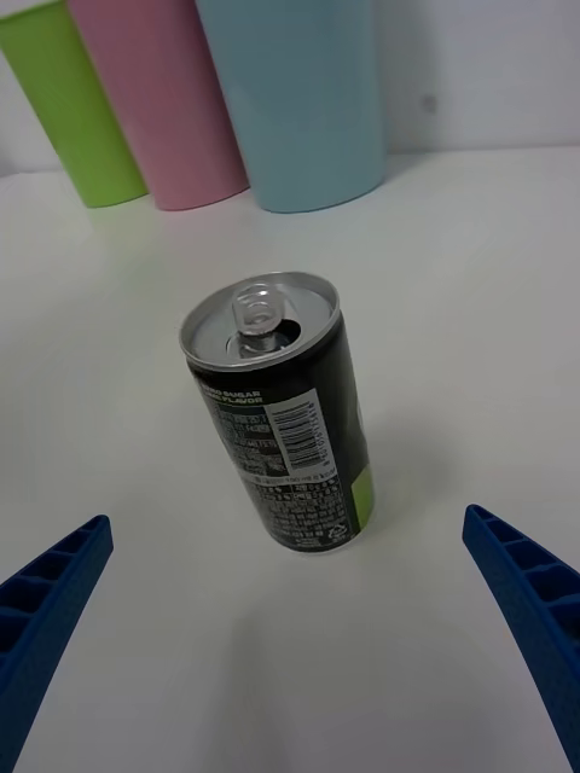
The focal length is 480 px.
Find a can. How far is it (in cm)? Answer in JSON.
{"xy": [278, 377], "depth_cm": 13.6}
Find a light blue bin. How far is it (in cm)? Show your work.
Location: (302, 100)
Opposite edges: (229, 107), (378, 96)
Size in pixels = sqrt((378 - 229)^2 + (107 - 96)^2) = 149 px
Actual size: about 14.4 cm
Depth = focal length * actual size / size in pixels = 480 * 14.4 / 149 = 46.4 cm
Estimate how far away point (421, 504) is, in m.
0.204
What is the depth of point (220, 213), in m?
0.542
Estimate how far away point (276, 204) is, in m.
0.498
